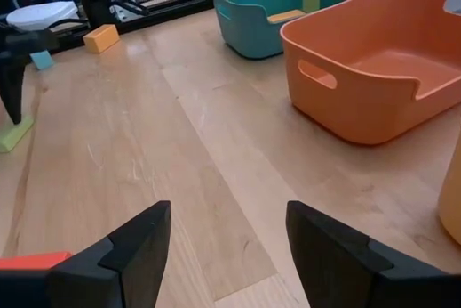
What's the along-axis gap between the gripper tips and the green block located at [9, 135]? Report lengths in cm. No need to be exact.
24 centimeters.

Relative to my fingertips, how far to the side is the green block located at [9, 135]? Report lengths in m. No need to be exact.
Probably 0.25 meters left.

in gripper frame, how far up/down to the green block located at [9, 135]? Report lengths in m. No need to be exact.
Move the gripper 0.04 meters down.

